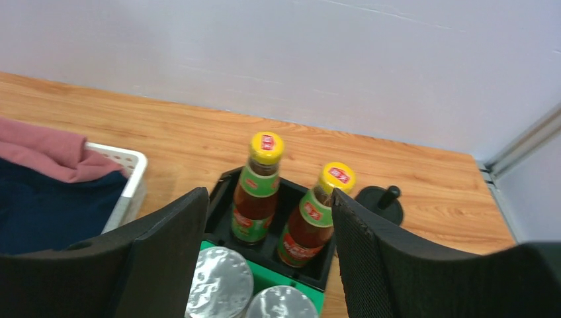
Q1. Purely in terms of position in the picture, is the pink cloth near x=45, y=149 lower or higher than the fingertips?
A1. Higher.

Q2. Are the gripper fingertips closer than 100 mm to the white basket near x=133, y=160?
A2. No.

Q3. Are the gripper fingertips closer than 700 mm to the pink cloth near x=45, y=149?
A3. Yes.

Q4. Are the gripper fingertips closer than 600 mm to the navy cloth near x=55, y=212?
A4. Yes.

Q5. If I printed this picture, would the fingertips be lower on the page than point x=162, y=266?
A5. No.

